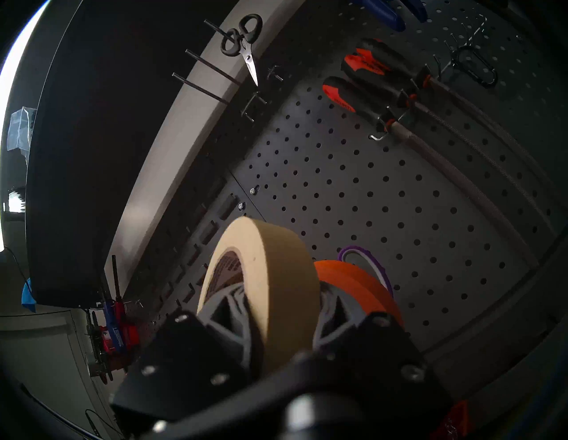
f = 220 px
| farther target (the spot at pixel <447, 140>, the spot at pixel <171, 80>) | the spot at pixel <171, 80> |
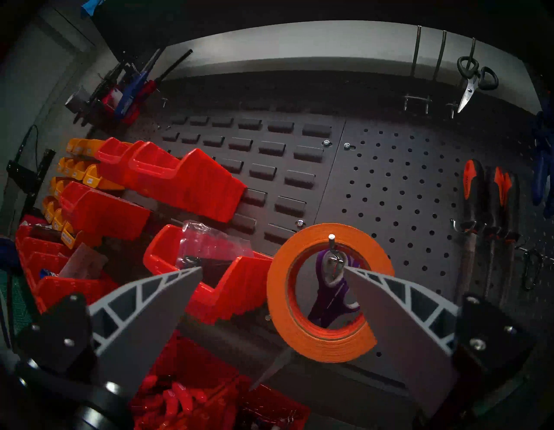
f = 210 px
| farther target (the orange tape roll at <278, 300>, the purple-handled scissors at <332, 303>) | the purple-handled scissors |
